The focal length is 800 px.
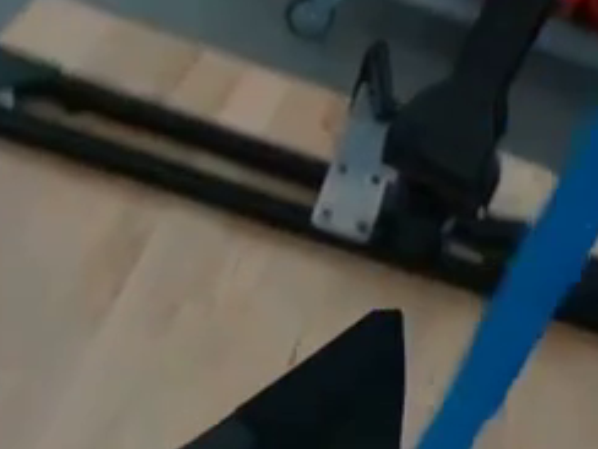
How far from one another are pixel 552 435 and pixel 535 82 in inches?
67.46

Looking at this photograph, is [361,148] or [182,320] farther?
[361,148]

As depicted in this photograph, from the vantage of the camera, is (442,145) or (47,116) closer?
(442,145)

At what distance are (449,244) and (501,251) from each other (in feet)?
0.155

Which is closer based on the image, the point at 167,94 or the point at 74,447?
the point at 74,447

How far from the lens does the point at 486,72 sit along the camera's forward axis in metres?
0.542

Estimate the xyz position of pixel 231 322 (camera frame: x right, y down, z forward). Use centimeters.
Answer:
(-4.6, 7.1, 60.5)

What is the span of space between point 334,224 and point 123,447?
22.8cm

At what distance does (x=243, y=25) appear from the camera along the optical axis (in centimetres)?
202.3

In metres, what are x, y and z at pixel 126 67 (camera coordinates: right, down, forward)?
(-0.148, -0.140, 0.753)

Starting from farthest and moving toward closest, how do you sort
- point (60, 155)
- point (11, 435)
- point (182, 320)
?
point (60, 155) > point (182, 320) > point (11, 435)

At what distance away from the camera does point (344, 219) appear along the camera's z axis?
0.658 m

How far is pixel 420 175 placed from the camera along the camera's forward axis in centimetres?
59.5

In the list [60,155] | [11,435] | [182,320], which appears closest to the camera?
[11,435]

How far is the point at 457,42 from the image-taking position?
84.36 inches

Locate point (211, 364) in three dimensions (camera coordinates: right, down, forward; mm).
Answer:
(-57, 97, 582)

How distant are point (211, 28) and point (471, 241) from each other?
144.7 cm

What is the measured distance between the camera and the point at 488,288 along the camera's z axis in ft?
2.160

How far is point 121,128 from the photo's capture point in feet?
2.299

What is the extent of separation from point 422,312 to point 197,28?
4.873 feet

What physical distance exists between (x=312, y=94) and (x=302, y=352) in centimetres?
28.3

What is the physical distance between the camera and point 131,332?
58.7 cm

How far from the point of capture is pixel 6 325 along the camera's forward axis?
1.889 ft
